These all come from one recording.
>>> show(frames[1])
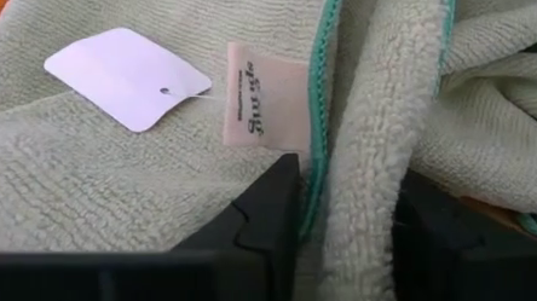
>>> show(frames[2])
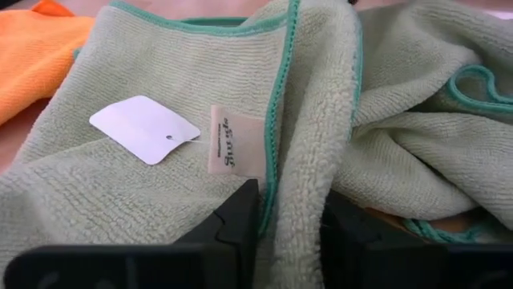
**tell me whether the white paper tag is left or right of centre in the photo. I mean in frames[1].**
Left

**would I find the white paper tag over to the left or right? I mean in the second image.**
Left

